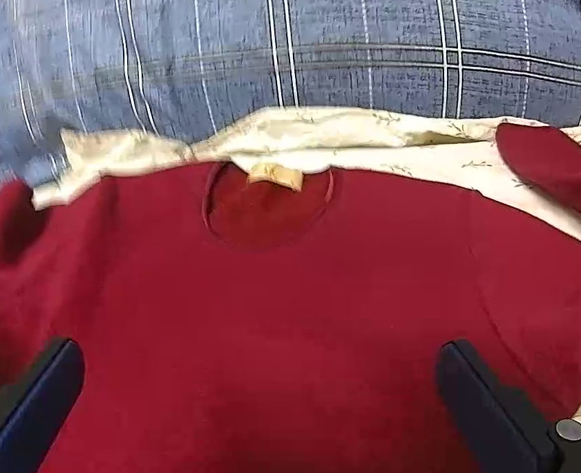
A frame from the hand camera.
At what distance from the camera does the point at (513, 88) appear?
roughly 352 millimetres
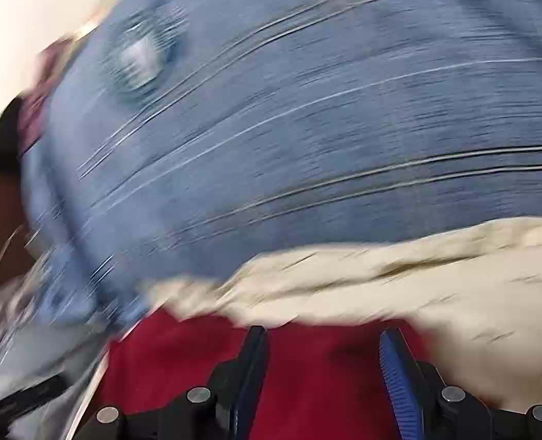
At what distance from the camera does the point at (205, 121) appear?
roughly 328 millimetres
